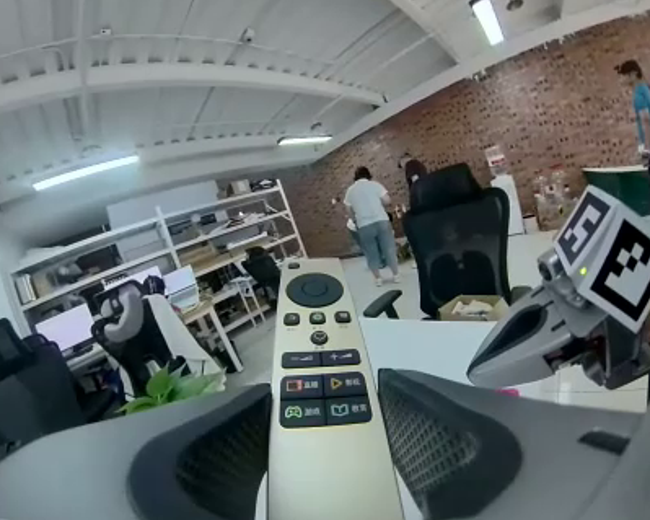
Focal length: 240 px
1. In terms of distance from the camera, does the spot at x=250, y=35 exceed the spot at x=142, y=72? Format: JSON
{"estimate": true}
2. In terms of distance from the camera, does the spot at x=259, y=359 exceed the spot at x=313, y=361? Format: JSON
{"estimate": true}
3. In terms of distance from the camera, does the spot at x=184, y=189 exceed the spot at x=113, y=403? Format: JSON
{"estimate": true}
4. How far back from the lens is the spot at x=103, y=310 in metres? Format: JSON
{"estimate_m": 1.14}
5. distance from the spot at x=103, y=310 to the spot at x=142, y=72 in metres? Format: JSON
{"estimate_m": 1.87}
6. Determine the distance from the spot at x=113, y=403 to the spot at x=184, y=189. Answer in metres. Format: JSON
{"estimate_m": 3.62}
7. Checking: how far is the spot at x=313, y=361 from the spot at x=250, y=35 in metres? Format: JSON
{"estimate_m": 2.63}
